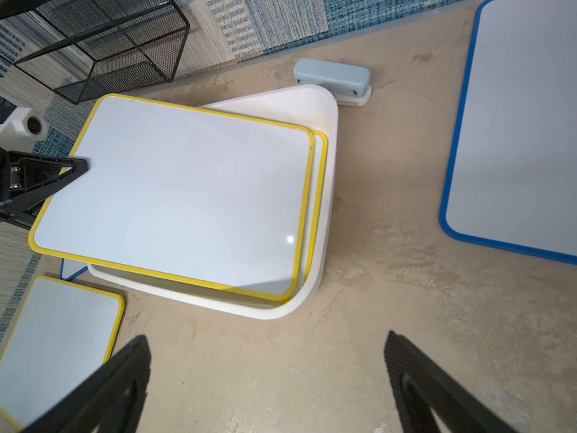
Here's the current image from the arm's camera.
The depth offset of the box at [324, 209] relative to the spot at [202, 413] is -1.6 inches.
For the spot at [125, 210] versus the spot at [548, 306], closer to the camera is the spot at [548, 306].
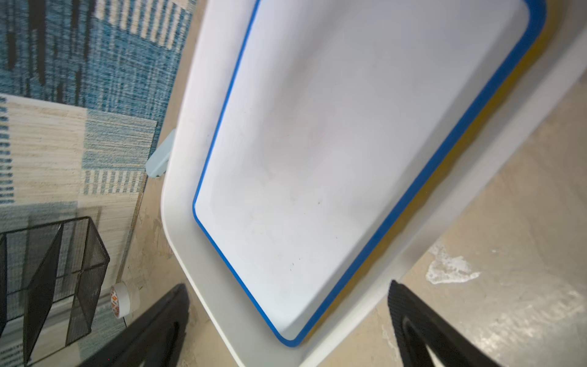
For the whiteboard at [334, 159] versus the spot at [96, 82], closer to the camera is the whiteboard at [334, 159].
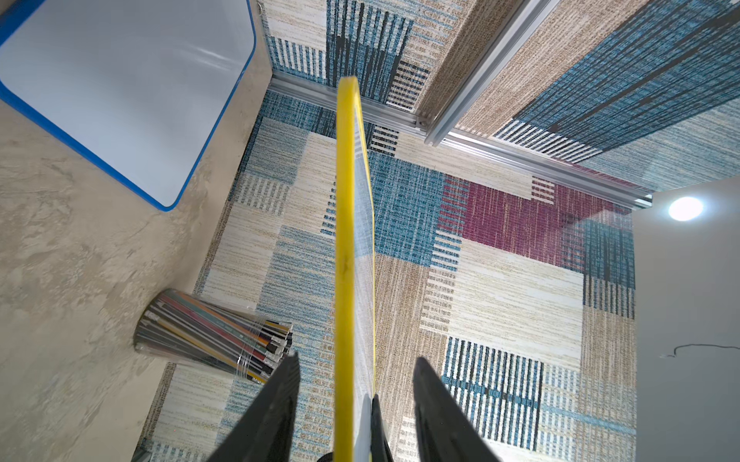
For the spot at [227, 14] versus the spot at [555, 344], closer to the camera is the spot at [227, 14].
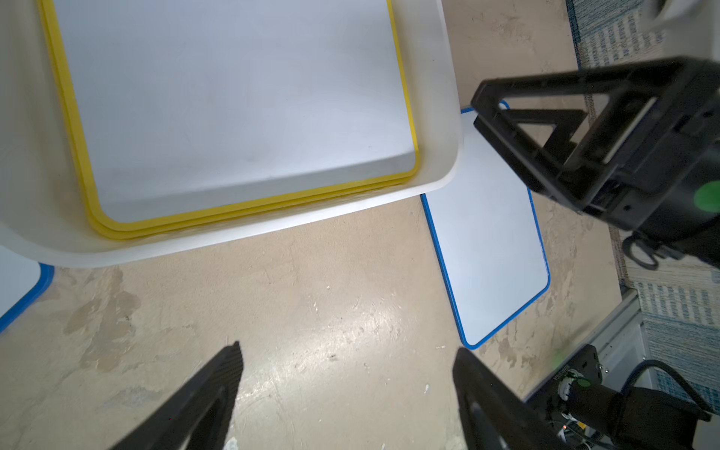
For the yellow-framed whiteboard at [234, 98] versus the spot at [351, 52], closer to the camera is the yellow-framed whiteboard at [234, 98].
